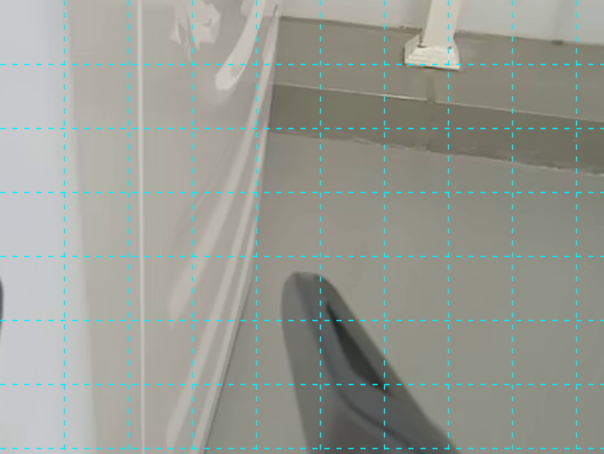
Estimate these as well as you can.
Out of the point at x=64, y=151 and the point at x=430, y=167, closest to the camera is the point at x=64, y=151.
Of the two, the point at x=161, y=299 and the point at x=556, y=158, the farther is the point at x=556, y=158.
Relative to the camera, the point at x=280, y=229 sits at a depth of 0.83 m.
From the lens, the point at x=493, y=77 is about 1.04 m away.
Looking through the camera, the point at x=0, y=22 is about 0.14 m away.
